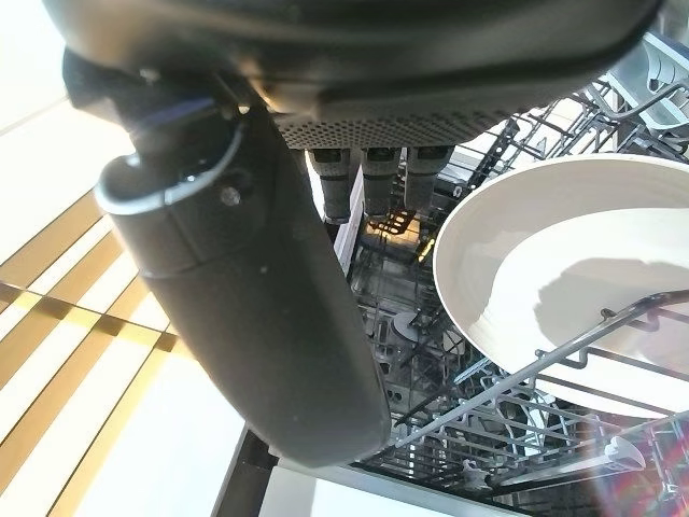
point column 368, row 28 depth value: 0.043 meters
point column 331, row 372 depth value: 0.067 meters
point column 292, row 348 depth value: 0.061 meters
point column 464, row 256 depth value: 0.248 meters
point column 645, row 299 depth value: 0.214 meters
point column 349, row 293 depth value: 0.074 meters
